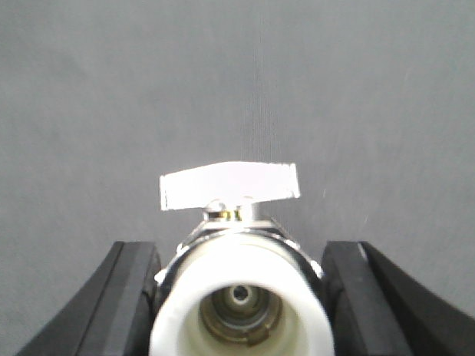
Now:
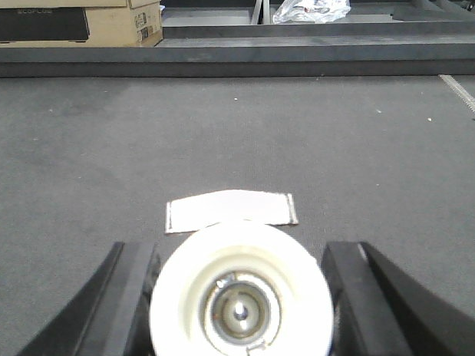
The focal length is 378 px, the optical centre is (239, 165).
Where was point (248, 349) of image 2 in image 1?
moved
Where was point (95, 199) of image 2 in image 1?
[59, 109]
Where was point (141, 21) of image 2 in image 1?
out of view
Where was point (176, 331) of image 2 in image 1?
moved
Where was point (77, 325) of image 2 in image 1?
on the gripper
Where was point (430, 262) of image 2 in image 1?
[463, 187]
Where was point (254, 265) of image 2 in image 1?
moved
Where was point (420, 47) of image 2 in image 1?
out of view
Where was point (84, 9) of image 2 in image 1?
out of view
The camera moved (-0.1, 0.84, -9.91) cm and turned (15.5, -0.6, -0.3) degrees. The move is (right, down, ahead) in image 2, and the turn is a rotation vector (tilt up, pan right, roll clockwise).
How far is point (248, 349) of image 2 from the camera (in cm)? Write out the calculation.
In image 1: it moved, so can't triangulate
Depth ≈ 9.4 cm
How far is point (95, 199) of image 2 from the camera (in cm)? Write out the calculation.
In image 1: (59, 109)
Lens distortion: small
With the camera's turn undone = (59, 109) rotated by (-15.5, 0.6, 0.3) degrees = (64, 211)
Disparity in x = 64 − 95 = -31 px
Pixels from centre = 64 − 239 = -175 px
Depth = (focal length × move right − pixels from centre × move ahead) / disparity = (378 × (-0.1) − (-175) × (-9.91)) / (-31) = (-37.8 − 1734.25) / (-31) = -1772.05 / (-31) = 57.2 cm
